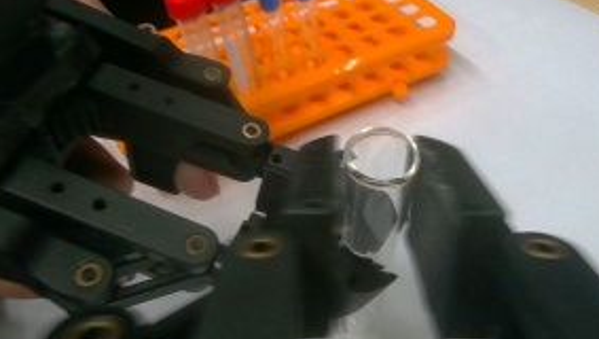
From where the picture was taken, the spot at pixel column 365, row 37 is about 321 mm away.
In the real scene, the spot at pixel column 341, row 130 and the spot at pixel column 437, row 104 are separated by 74 mm, point to point.
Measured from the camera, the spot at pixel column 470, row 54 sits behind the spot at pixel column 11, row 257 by 264 mm.
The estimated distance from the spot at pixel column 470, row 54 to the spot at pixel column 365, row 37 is 104 mm.
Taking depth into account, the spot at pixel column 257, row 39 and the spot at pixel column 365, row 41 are 79 mm apart.
